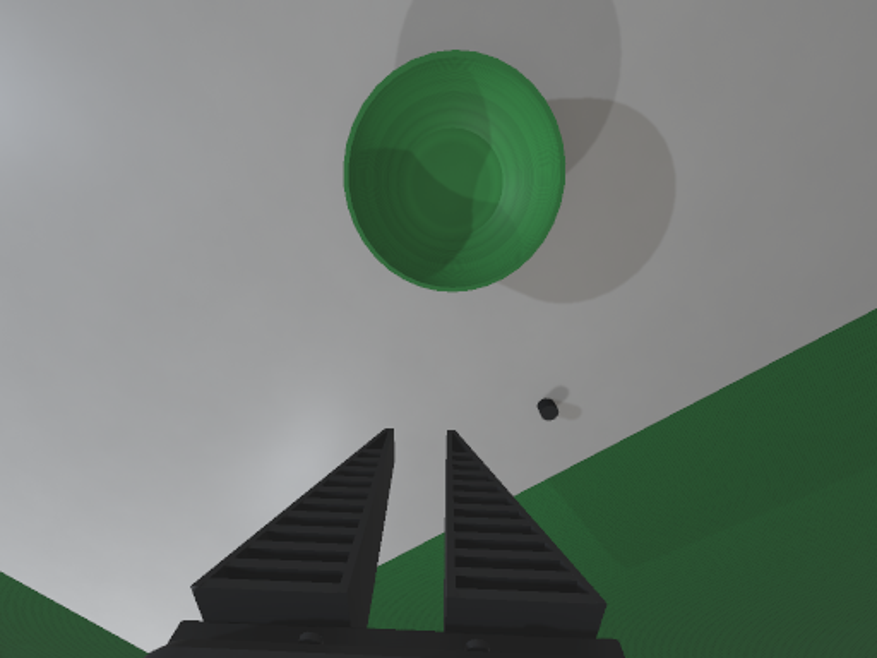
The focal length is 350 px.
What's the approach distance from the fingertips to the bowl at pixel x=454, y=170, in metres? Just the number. 0.144
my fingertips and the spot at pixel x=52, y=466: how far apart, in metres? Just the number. 0.435
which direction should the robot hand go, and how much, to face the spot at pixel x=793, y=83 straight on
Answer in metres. right 0.224, up 0.157
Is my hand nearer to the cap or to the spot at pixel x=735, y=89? cap
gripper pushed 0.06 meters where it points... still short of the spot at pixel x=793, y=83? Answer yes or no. Yes
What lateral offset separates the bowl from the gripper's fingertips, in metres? right 0.014
